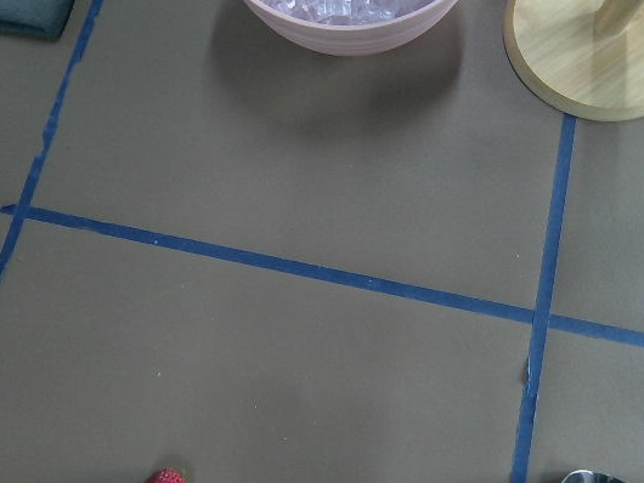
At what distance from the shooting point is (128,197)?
0.44 meters

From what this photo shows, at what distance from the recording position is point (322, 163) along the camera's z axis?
430 millimetres

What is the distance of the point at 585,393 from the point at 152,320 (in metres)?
0.31

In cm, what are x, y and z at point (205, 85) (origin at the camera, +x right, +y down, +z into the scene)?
(-9.3, -12.6, 45.2)

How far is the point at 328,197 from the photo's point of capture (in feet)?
1.39

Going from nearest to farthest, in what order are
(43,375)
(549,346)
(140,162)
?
(549,346) → (43,375) → (140,162)

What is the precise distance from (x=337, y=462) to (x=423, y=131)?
24.8 centimetres

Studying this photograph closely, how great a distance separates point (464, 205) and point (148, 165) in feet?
0.80

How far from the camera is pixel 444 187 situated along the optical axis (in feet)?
1.37

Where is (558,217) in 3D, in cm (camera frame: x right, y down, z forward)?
(17.2, -1.7, 40.5)

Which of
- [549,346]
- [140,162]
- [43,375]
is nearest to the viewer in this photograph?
[549,346]

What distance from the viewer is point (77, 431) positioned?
1.317 ft

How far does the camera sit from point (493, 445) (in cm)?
37.6

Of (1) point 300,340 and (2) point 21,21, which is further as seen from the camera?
(2) point 21,21

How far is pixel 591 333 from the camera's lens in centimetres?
38.6

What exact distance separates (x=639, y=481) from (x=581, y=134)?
245mm

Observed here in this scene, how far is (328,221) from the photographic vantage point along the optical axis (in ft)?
1.38

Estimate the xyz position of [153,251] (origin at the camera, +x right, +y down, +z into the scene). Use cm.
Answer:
(-12.6, 0.8, 42.6)

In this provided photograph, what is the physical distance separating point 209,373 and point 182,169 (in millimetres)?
156

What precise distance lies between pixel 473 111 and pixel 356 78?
0.311ft

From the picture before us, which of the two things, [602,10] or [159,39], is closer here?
[602,10]

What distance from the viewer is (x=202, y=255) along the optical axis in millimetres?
422

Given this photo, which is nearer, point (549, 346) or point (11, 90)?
point (549, 346)
